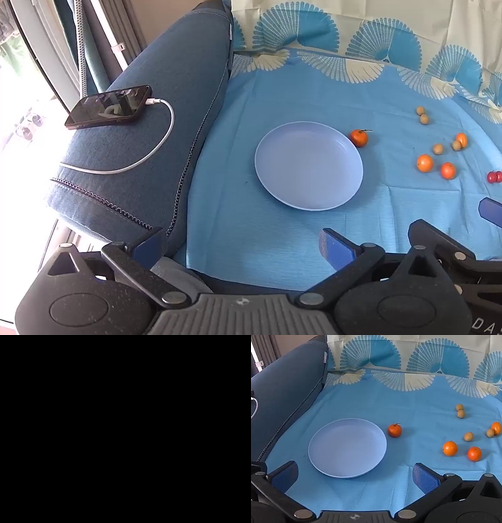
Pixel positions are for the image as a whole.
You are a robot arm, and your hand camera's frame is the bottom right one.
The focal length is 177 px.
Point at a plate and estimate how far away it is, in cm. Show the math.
Position in the image: (347, 448)
Endpoints: (307, 448), (386, 448)
Size in the image = 386 - 307 = 79 px
True size ≈ 19.6 cm
Depth = focal length * true size / size in the image = 177 * 19.6 / 79 = 43.9 cm
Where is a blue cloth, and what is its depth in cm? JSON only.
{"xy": [381, 396], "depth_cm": 60.8}
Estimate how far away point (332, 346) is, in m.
0.70
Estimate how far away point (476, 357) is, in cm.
55.7
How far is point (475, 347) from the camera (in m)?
0.54
